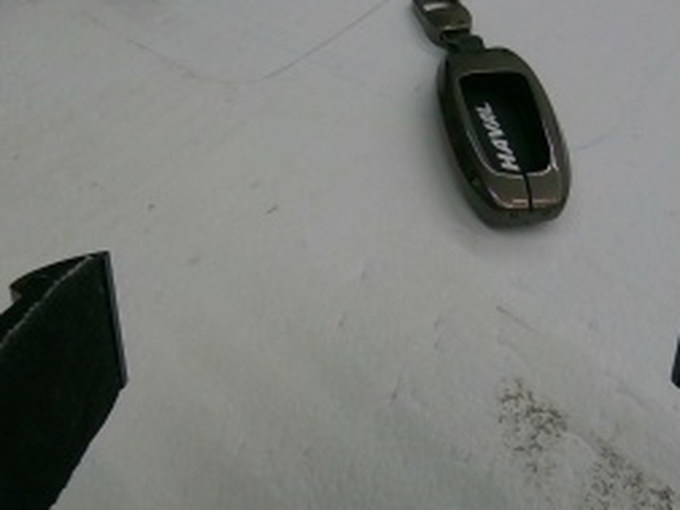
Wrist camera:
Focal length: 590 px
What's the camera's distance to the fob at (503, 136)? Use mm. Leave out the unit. 206
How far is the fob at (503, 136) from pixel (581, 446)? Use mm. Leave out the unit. 107
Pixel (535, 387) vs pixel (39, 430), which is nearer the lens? pixel (39, 430)
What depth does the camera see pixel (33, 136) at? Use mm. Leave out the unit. 237
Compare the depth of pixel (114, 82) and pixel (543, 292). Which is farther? pixel (114, 82)
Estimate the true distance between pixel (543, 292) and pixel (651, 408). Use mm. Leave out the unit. 43
